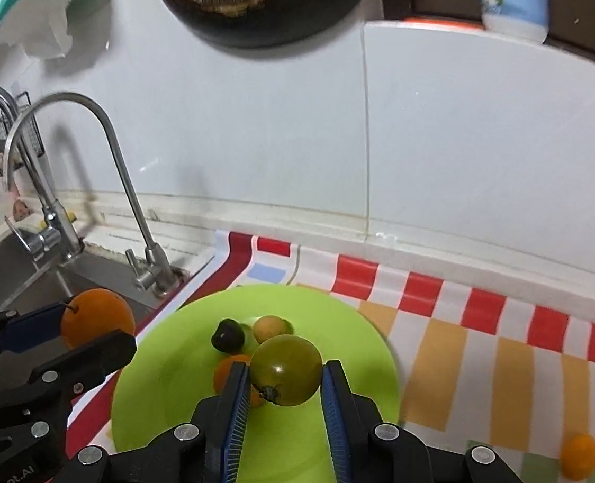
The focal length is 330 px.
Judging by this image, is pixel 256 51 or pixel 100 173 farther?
pixel 100 173

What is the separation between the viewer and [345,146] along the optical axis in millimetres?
284

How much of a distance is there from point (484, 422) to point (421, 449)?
0.182 meters

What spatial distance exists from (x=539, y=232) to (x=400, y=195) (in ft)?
0.444

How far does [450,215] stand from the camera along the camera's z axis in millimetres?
272

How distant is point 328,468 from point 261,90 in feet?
1.024

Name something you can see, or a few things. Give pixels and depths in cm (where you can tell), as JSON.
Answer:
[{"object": "dark fruit", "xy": [228, 335], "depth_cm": 25.0}, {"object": "yellowish fruit", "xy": [273, 328]}, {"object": "green tomato", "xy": [286, 376], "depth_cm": 10.7}, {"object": "green plate", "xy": [349, 336], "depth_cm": 25.0}]

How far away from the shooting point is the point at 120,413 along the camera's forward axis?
195 mm

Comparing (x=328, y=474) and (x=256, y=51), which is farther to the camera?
(x=256, y=51)

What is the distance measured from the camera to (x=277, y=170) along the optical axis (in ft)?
1.085

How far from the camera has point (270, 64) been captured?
0.874 feet

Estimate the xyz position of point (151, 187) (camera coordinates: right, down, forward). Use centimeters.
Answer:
(-20.8, -8.3, 43.4)

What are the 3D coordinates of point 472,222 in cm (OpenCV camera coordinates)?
(15.7, -2.1, 26.5)

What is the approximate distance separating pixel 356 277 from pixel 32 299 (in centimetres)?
50.0

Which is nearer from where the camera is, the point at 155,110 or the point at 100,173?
the point at 155,110

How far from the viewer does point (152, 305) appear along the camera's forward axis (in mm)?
352

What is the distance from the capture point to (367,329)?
0.817ft

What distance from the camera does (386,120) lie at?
0.254 m
